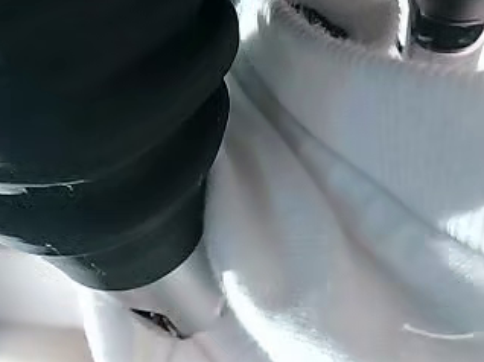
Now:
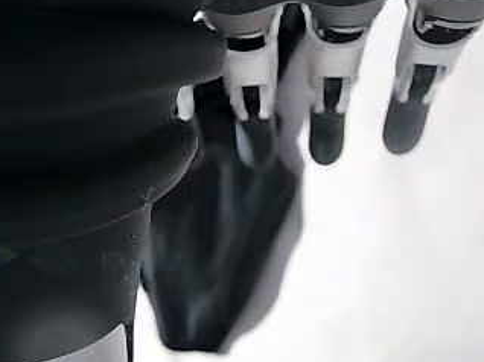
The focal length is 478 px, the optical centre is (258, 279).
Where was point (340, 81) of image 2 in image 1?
moved
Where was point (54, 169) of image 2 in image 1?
on the gripper
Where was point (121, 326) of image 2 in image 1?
on the gripper
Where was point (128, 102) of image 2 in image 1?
on the gripper
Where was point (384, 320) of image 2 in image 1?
out of view
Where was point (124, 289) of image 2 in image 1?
on the gripper
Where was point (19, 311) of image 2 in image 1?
on the gripper
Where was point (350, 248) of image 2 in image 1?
out of view
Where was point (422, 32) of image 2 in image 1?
on the gripper
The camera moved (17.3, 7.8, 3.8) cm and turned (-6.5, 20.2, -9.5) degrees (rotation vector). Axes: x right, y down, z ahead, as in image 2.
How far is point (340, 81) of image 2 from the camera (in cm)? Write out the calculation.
In image 1: it moved, so can't triangulate
Depth by eye ~ 14.4 cm
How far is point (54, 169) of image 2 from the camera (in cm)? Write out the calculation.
In image 1: it moves with the camera, so can't triangulate
Depth by eye ~ 5.5 cm
